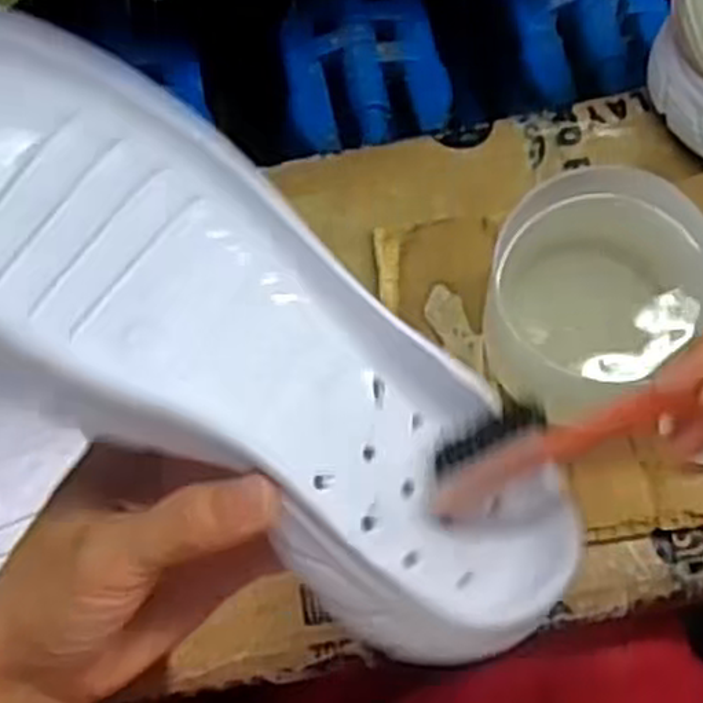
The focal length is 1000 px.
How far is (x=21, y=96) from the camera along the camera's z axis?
264 mm

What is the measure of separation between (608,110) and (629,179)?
0.398ft

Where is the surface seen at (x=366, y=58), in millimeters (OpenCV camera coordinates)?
(9, -170, 567)

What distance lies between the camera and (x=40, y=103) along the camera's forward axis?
0.268 metres

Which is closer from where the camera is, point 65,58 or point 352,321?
point 65,58

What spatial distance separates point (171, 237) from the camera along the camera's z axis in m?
0.294

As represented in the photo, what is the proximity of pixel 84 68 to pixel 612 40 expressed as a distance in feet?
1.262

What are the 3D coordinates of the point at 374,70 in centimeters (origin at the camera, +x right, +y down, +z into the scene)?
(1.4, -16.2, 56.7)

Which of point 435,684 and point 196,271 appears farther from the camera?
point 435,684

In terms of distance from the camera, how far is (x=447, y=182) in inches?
19.87

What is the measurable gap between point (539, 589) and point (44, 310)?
0.168m

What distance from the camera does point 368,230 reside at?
49.5 centimetres

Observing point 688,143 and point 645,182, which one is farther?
point 688,143

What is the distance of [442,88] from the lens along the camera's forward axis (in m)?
0.565

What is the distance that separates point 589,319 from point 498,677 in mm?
185

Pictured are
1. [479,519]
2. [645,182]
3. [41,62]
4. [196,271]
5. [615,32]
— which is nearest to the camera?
[41,62]

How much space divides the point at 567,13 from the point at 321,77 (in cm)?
15.0

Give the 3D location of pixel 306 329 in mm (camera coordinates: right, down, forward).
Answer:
(-14, -7, 310)

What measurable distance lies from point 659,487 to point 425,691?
15.8cm

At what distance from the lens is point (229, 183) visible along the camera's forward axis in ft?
0.994

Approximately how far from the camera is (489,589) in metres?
0.312

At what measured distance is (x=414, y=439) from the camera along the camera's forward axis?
321 millimetres

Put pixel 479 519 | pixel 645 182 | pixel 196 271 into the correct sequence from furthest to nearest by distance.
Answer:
1. pixel 645 182
2. pixel 479 519
3. pixel 196 271
